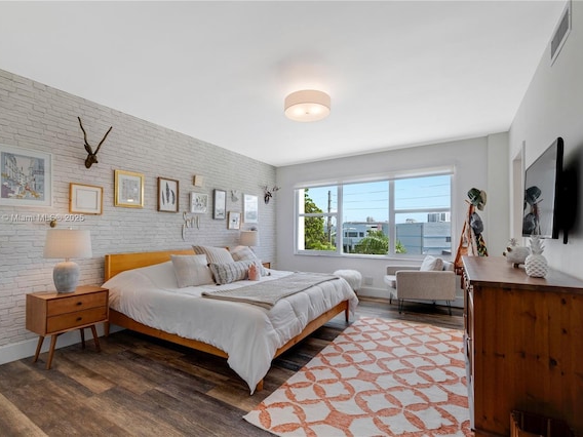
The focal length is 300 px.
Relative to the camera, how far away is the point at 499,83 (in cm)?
299

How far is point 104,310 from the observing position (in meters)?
2.95

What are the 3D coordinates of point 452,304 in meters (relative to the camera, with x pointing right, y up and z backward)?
(2.53, -1.36, -4.78)

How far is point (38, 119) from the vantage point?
288 cm

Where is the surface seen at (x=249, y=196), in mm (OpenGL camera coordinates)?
(-825, 432, -5767)

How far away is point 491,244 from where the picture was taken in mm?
4418

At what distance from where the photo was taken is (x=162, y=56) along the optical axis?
2448 millimetres

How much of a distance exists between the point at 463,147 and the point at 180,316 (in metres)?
4.75

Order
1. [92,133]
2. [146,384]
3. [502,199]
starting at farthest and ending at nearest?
1. [502,199]
2. [92,133]
3. [146,384]

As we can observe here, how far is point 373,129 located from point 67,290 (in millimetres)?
4112

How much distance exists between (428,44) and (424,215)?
11.1 ft

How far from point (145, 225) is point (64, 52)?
207 cm

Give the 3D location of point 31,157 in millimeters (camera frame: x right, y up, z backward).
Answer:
(-2552, 598, -2807)

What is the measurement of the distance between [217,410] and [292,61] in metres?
2.75

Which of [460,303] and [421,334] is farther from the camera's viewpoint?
[460,303]

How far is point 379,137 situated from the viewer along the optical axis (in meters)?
4.65

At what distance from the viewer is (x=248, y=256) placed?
4.49 meters

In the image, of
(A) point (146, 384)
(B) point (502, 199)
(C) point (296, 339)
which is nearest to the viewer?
(A) point (146, 384)

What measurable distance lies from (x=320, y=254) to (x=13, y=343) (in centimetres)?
470

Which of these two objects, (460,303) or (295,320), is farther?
(460,303)

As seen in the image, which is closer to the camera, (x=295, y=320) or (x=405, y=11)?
(x=405, y=11)

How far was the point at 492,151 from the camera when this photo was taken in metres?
4.51

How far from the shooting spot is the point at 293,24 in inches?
81.6
